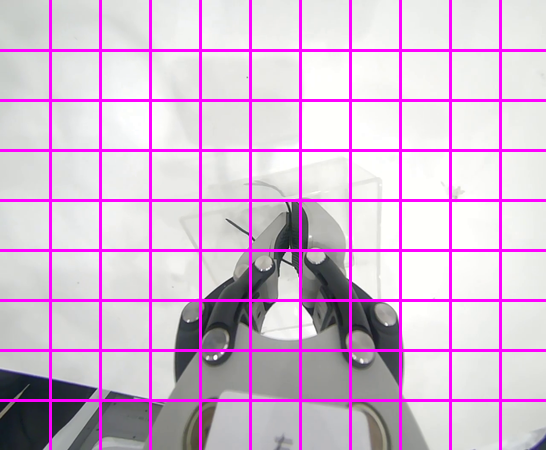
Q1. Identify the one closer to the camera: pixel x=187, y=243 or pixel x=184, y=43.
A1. pixel x=184, y=43

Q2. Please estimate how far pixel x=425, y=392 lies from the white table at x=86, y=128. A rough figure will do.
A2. 45 cm

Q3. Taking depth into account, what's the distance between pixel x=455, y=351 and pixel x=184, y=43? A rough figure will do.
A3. 37 cm

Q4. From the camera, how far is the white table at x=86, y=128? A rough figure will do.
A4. 11 cm

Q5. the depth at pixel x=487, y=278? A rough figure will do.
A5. 17 cm

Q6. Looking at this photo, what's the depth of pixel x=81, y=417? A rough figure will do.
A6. 33 cm

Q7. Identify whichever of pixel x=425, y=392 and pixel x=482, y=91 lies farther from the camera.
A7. pixel x=425, y=392

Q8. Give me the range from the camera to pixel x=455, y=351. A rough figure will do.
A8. 22 cm

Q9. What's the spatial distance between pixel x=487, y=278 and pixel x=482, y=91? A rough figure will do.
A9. 16 cm

